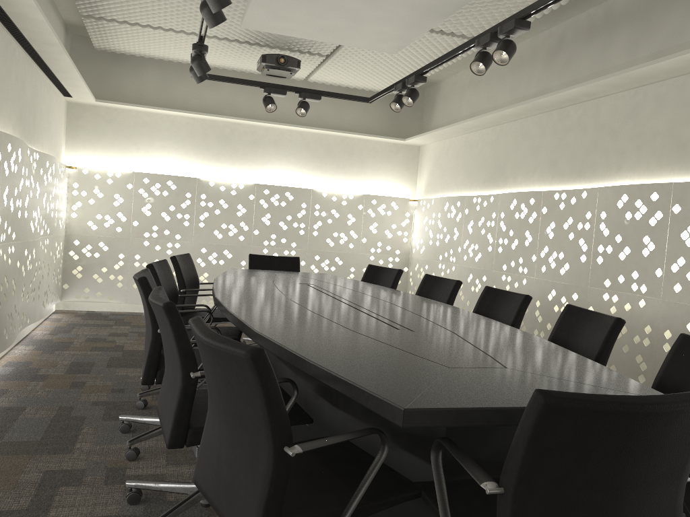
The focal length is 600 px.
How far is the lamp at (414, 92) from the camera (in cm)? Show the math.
Edge pixels: (420, 74), (405, 105)
Physical size ~ 23.2 cm
Apparent size = sqrt((420 - 405)**2 + (105 - 74)**2) = 34 px
Distance from the camera = focal length * physical size / apparent size = 600 * 23.2 / 34 = 409.4 cm
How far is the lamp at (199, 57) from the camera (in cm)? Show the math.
Edge pixels: (198, 41), (202, 76)
Physical size ~ 22.2 cm
Apparent size = sqrt((202 - 198)**2 + (76 - 41)**2) = 35 px
Distance from the camera = focal length * physical size / apparent size = 600 * 22.2 / 35 = 380.6 cm
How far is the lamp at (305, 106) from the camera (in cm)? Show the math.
Edge pixels: (299, 97), (321, 97)
Physical size ~ 17.9 cm
Apparent size = 321 - 299 = 22 px
Distance from the camera = focal length * physical size / apparent size = 600 * 17.9 / 22 = 488.2 cm
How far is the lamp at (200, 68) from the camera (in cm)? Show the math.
Edge pixels: (198, 53), (198, 83)
Physical size ~ 20.2 cm
Apparent size = 83 - 53 = 30 px
Distance from the camera = focal length * physical size / apparent size = 600 * 20.2 / 30 = 404.0 cm
